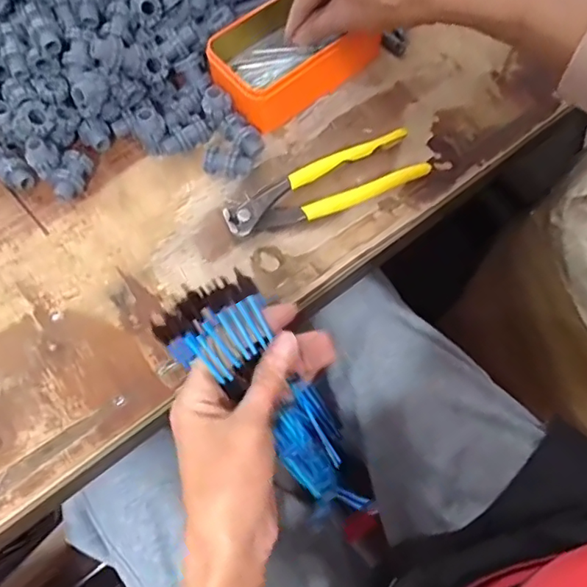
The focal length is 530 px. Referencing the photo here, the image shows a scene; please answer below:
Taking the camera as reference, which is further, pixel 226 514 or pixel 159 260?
pixel 159 260

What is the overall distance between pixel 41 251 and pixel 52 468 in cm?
16.3

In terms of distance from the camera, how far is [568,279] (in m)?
0.492

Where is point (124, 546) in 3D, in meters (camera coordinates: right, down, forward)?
(-0.130, 0.195, 0.411)

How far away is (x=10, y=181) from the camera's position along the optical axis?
16.45 inches

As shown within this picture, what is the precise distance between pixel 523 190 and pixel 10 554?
41.35 inches

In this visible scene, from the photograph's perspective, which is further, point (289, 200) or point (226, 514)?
point (289, 200)

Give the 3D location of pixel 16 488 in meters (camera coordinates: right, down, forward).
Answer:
(-0.183, 0.129, 0.353)

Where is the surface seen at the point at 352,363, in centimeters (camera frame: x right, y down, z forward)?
(5.1, 5.9, 45.6)

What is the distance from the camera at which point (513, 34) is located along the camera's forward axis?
33.8 cm

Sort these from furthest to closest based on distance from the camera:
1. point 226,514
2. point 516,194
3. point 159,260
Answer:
point 516,194
point 159,260
point 226,514

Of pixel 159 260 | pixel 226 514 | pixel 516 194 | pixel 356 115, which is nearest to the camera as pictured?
pixel 226 514

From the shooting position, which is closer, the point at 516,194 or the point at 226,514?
the point at 226,514

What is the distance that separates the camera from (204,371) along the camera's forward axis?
0.995 feet

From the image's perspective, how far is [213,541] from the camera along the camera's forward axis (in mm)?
263

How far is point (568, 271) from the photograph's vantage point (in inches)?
18.96

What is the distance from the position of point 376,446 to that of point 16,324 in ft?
1.005

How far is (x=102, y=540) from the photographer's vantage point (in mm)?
424

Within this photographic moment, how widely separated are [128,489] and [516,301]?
0.452m

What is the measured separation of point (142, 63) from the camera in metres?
0.415

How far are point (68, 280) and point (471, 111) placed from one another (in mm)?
356

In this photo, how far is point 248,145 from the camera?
0.430m

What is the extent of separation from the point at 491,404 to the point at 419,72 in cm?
29.8
